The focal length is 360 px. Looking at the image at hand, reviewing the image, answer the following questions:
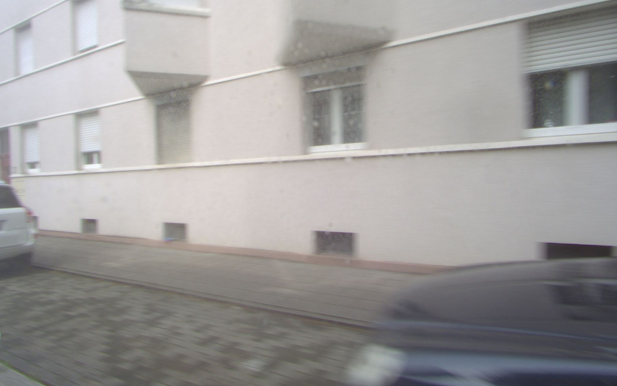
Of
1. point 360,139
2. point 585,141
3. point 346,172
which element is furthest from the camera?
point 360,139

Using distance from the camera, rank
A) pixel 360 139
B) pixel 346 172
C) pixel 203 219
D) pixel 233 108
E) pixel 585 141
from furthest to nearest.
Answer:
1. pixel 203 219
2. pixel 233 108
3. pixel 360 139
4. pixel 346 172
5. pixel 585 141

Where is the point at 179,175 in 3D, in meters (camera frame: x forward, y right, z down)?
(8.04, -2.85, -0.37)

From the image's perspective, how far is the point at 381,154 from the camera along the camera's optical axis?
221 inches

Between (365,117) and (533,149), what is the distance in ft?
7.86

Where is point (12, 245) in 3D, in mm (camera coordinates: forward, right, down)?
(6428, -5167, 869)

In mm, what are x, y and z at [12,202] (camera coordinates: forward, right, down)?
(6478, -5209, 166)

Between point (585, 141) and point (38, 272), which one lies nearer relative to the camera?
point (585, 141)

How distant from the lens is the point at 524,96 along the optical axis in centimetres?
465

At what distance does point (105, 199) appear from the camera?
374 inches

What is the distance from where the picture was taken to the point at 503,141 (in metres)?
4.77

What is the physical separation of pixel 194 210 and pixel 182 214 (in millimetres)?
402

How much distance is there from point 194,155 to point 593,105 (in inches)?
276

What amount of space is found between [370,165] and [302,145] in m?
1.33

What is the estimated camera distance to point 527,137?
4.80 meters

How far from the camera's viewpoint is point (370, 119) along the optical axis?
5.72 metres

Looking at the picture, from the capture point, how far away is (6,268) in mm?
7134

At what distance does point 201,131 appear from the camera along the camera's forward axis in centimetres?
768

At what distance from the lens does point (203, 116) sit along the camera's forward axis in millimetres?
7638

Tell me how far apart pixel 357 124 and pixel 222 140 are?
2803 mm

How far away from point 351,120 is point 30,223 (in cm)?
615
